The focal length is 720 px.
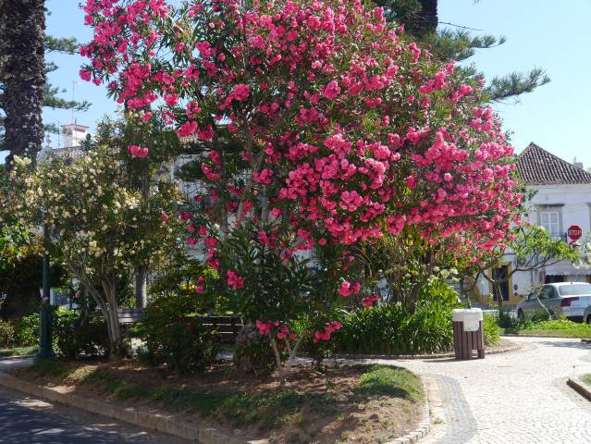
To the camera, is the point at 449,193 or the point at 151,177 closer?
the point at 449,193

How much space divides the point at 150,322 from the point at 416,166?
506cm

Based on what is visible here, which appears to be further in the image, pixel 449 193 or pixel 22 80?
pixel 22 80

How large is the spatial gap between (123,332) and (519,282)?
35074 mm

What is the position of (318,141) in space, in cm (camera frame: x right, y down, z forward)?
(29, -102, 921)

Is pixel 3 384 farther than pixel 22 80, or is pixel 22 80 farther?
pixel 22 80

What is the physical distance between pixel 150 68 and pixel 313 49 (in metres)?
2.35

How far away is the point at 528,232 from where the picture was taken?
22500 millimetres

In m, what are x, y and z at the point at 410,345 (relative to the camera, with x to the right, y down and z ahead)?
(2.29, 2.46, 14.40)

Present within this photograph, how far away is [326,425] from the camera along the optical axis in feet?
25.7

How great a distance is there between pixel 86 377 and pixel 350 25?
701 centimetres

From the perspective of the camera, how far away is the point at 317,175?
29.7 feet

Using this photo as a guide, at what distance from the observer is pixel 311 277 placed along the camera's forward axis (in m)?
9.70

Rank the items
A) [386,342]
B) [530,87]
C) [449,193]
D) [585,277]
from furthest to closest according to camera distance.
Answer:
[585,277]
[530,87]
[386,342]
[449,193]

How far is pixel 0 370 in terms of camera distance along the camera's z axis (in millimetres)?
14211

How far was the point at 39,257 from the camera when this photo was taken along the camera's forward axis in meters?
19.1

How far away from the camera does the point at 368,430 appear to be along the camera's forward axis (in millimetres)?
7559

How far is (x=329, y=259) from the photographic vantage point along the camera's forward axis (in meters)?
9.85

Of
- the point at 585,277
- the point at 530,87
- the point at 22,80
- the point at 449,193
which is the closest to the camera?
the point at 449,193

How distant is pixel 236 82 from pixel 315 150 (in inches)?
80.7

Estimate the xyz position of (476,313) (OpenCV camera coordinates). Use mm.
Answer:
(3464, 1741, 13805)

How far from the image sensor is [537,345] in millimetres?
16609

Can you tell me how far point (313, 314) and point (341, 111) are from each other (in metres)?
2.82
